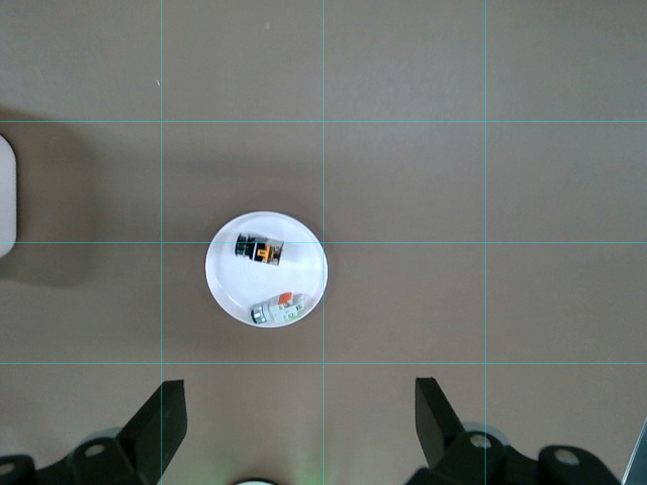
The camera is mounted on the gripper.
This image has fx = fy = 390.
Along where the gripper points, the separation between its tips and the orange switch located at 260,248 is 40cm.
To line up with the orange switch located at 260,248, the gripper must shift left.
